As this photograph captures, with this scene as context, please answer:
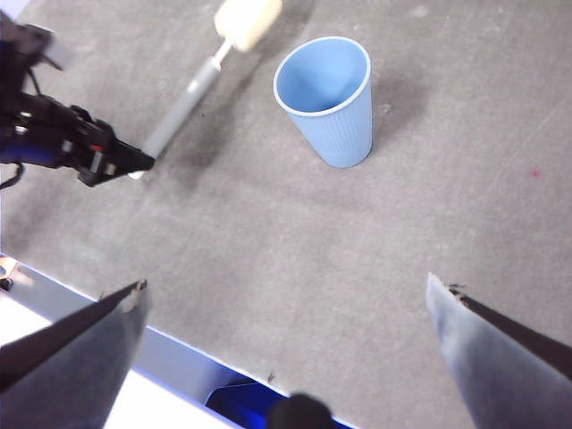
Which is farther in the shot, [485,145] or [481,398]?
[485,145]

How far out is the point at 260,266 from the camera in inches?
15.72

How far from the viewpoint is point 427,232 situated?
36.1 cm

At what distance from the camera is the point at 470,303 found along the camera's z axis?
11.4 cm

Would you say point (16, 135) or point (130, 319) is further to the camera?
point (16, 135)

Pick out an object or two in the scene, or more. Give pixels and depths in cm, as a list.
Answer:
- cup [326, 100]: 40.7 cm
- brush [193, 89]: 51.5 cm

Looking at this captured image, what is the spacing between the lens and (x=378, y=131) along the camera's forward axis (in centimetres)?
42.0

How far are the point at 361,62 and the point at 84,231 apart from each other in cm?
37.7

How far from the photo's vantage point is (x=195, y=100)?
518 millimetres

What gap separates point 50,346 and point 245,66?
1.599ft

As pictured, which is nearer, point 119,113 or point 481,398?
point 481,398

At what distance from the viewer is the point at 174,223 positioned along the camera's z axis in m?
0.454

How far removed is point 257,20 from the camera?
0.495 metres

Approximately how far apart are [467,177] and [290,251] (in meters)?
0.178

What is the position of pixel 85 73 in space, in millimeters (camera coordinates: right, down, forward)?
(-321, -216, 626)

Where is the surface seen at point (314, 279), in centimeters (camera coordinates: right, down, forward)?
(2.0, 6.2, 37.6)

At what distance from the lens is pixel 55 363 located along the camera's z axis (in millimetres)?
82

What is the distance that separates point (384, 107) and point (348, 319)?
0.738ft
